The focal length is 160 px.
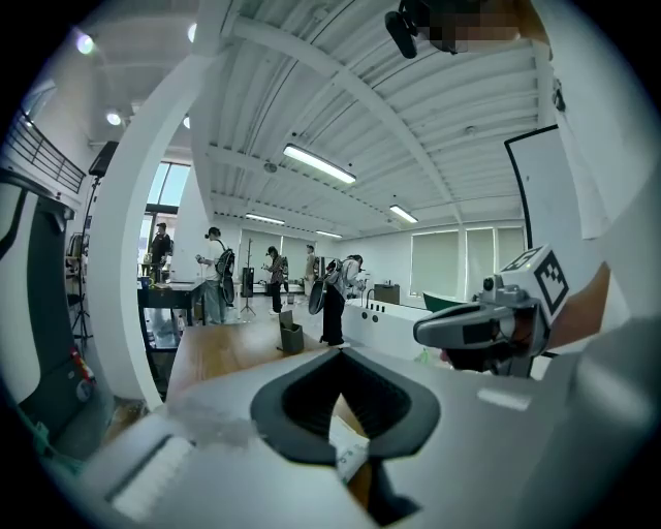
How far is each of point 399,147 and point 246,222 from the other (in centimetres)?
499.1

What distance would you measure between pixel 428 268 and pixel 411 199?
2165mm

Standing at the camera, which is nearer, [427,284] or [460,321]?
[460,321]

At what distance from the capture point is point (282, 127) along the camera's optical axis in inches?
63.19

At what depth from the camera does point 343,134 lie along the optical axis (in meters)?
1.71

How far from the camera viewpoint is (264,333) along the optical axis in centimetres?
74.6

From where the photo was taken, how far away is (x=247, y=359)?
0.49 m

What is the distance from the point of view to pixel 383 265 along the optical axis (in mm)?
5043

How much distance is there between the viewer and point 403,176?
2.43 meters

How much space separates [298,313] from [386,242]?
3.50 meters

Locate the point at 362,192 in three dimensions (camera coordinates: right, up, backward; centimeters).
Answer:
(61.3, 164.5, -319.7)

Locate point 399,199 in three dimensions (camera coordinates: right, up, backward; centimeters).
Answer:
(150.9, 157.0, -329.4)

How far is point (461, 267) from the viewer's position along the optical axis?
3574mm

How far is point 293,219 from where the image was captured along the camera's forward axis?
4795 millimetres

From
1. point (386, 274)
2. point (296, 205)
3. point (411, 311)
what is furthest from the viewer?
point (386, 274)

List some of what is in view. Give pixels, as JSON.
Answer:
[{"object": "pack", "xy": [351, 456]}]

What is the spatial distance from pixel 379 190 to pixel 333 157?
1.29 m

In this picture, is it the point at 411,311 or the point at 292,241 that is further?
the point at 292,241
